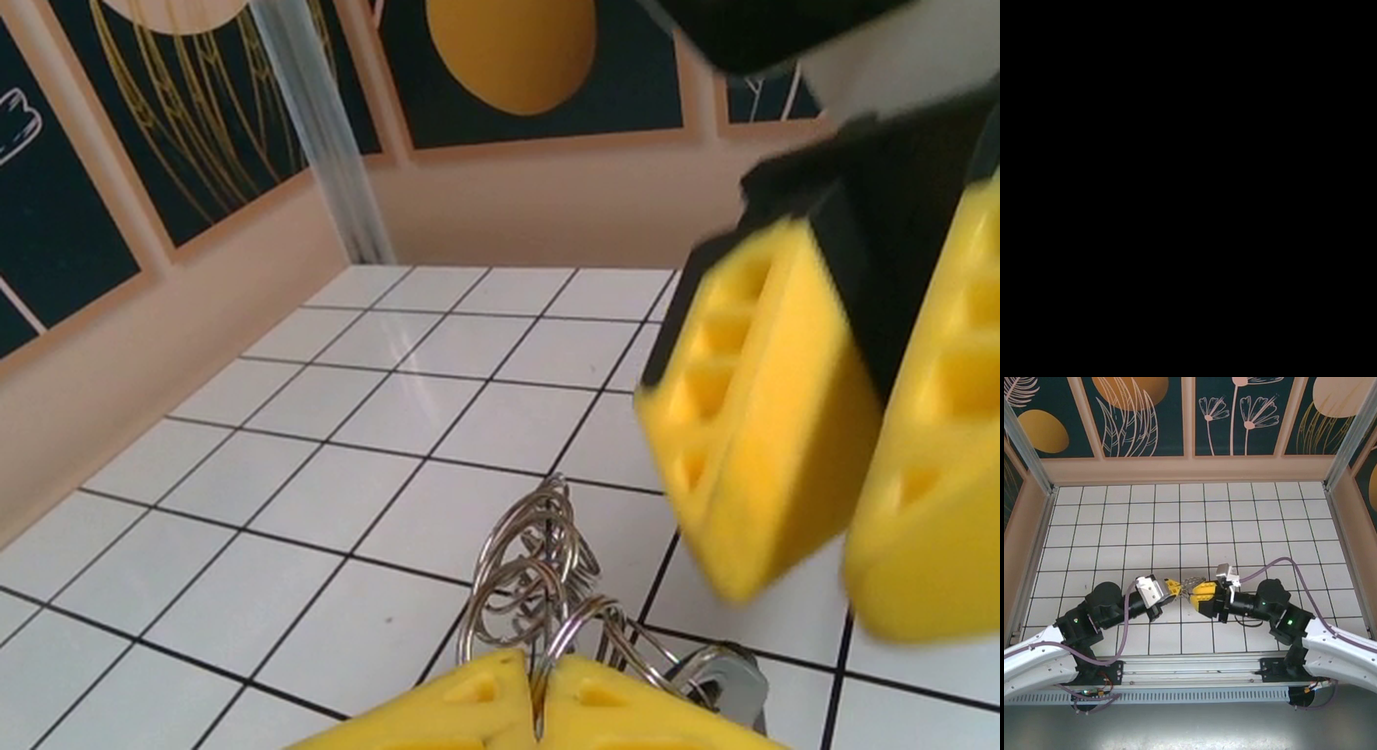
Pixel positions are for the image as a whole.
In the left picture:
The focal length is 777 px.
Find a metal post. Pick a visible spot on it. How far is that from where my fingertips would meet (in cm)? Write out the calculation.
Where the fingertips would meet: at (532, 695), depth ≈ 9.4 cm
Metal post: at (319, 104), depth ≈ 85.0 cm
Ahead = object depth - fingertip depth = 85.0 - 9.4 = 75.6 cm
Right of the fingertips ≈ -22.3 cm
Down from the fingertips ≈ -37.5 cm
Distance = √(ahead² + right² + down²) = √(75.6² + (-22.3)² + (-37.5)²) = 87.3 cm
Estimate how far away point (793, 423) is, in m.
0.125
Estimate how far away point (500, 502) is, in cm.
51.4
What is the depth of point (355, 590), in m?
0.478
